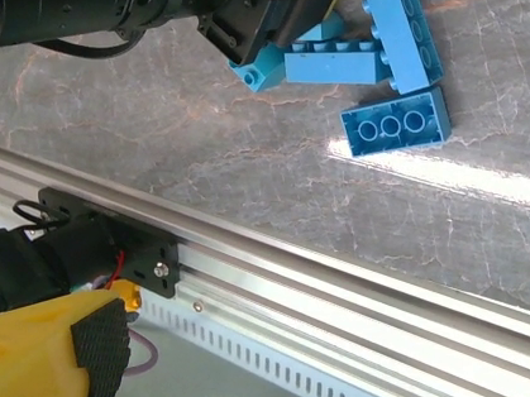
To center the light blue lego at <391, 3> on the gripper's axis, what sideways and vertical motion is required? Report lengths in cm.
right: 3.0; up: 1.3
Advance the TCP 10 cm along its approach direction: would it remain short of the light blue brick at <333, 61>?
Yes
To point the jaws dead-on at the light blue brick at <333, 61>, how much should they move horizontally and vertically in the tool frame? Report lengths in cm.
left: 0.2; down: 2.5
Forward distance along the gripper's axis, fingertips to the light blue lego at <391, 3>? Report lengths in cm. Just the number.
21.1
